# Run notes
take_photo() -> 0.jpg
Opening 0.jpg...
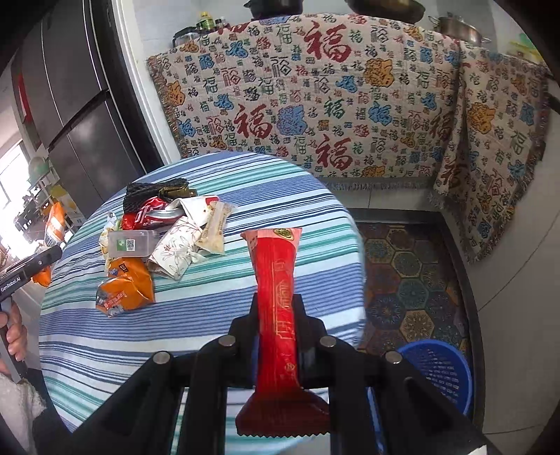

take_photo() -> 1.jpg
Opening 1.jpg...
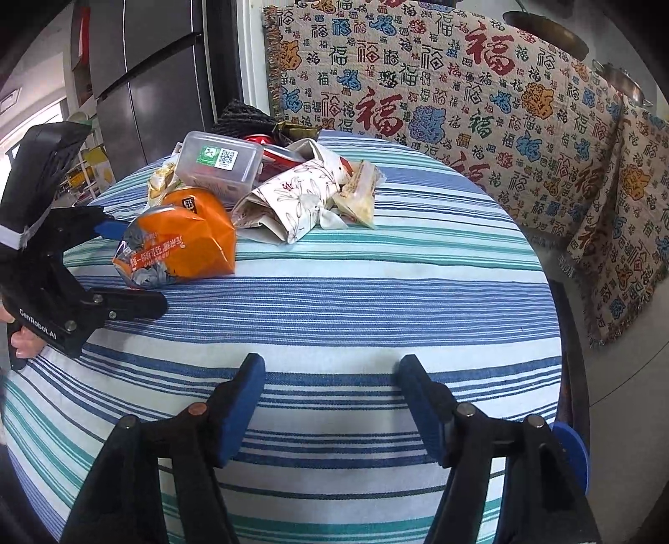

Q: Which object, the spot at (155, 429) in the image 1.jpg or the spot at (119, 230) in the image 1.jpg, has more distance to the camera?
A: the spot at (119, 230) in the image 1.jpg
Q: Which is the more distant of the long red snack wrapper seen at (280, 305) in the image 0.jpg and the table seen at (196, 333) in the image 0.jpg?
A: the table
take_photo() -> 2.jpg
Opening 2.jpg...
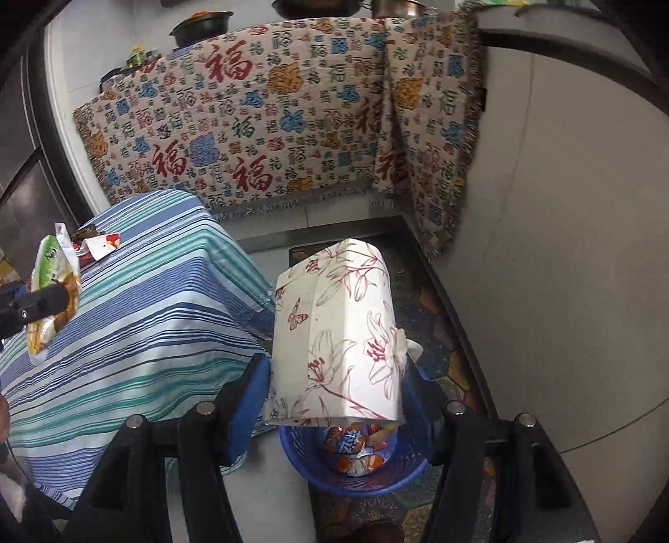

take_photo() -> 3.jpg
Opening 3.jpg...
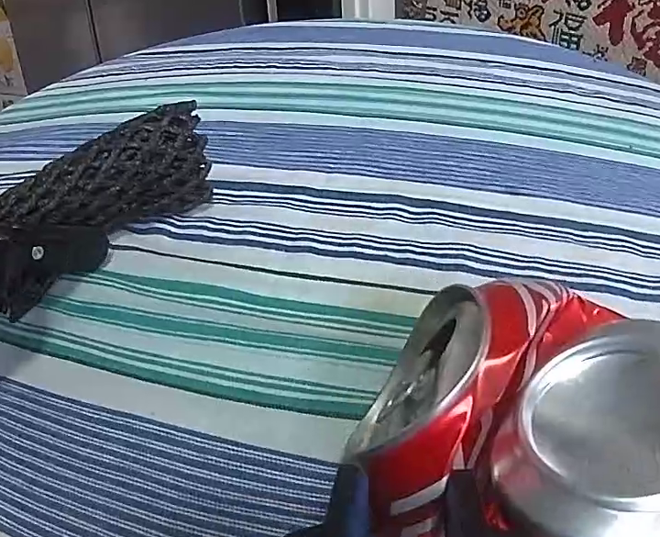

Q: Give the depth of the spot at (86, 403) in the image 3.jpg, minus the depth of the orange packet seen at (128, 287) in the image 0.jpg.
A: -3 cm
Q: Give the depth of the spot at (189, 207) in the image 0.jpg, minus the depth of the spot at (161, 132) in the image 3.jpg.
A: 5 cm
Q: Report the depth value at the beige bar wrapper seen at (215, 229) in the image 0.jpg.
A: 27 cm
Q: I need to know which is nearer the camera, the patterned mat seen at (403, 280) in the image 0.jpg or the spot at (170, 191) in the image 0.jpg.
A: the spot at (170, 191) in the image 0.jpg
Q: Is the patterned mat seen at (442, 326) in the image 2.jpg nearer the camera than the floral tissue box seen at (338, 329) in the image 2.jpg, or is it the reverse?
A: the floral tissue box
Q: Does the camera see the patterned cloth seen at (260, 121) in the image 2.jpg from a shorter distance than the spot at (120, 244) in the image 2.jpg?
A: no
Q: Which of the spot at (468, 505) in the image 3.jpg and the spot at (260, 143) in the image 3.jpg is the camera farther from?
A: the spot at (260, 143) in the image 3.jpg
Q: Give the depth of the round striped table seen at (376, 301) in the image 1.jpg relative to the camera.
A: 15 cm
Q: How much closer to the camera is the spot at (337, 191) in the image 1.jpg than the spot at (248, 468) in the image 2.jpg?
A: 27 cm
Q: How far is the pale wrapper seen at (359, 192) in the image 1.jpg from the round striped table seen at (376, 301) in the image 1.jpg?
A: 9 cm
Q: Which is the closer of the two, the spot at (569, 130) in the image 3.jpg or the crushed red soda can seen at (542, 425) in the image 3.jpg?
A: the crushed red soda can seen at (542, 425) in the image 3.jpg
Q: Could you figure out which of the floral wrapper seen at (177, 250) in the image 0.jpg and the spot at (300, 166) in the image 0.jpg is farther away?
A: the spot at (300, 166) in the image 0.jpg
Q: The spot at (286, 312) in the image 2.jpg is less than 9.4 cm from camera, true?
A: no
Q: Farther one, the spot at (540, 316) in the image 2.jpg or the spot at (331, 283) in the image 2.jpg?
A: the spot at (540, 316) in the image 2.jpg
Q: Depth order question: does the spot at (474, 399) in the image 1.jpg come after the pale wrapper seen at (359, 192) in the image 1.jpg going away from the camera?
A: no
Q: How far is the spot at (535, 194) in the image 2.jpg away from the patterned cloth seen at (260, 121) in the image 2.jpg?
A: 67 cm
